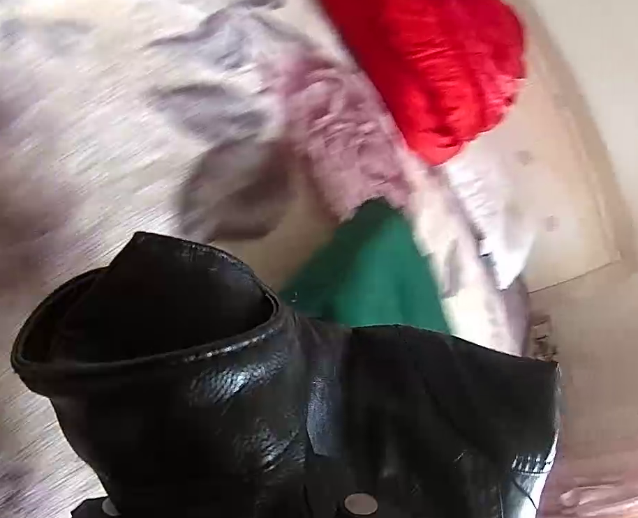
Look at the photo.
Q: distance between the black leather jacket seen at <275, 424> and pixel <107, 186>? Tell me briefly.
It's about 29.0 centimetres.
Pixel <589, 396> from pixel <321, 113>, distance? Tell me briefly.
roughly 172.3 centimetres
